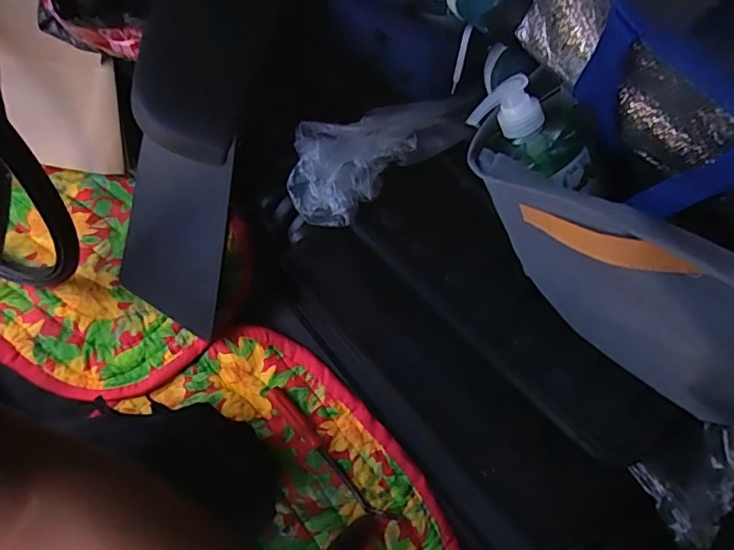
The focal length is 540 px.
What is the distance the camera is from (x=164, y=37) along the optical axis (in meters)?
0.622

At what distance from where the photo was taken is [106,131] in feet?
2.843

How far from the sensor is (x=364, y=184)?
596 millimetres

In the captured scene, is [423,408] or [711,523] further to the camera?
[423,408]

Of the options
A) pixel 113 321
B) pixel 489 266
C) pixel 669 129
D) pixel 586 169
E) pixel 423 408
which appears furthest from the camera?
pixel 113 321

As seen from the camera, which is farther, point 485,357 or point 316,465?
point 316,465

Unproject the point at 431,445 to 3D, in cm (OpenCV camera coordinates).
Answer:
(7.8, 20.6, 64.8)

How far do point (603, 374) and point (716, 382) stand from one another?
0.113 metres

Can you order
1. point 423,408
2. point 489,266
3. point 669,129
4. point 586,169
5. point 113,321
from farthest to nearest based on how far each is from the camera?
point 113,321 → point 423,408 → point 489,266 → point 586,169 → point 669,129

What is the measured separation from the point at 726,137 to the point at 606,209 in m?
0.093

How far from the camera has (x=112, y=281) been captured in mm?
759

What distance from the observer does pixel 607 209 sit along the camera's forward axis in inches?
16.25

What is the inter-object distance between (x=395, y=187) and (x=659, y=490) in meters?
0.396

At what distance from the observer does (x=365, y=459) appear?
2.201 feet

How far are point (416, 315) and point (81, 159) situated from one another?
0.618 metres

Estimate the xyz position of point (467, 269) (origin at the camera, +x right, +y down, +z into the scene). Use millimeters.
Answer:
(107, -6, 569)

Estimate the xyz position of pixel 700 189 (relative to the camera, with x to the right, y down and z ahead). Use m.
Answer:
(0.225, -0.058, 0.361)

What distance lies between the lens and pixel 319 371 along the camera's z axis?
2.325 ft

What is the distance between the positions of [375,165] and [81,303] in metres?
0.466

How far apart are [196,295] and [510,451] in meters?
0.436

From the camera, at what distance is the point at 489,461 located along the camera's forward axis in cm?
62.0

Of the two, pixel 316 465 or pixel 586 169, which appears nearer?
pixel 586 169

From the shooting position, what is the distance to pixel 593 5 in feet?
1.252
